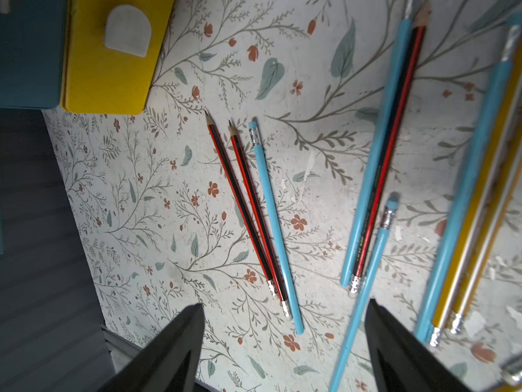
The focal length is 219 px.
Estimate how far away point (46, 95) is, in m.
0.20
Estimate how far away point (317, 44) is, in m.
0.15
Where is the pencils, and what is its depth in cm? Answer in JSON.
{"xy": [274, 221], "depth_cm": 19.8}
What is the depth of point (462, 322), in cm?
13.6
